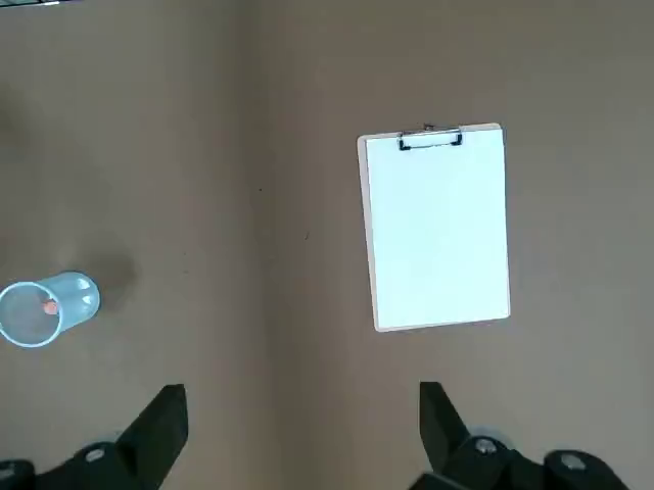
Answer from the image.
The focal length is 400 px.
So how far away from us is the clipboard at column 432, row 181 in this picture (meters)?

approx. 0.603m

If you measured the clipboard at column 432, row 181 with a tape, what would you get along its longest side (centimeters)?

approx. 31.3cm

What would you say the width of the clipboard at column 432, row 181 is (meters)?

approx. 0.216m

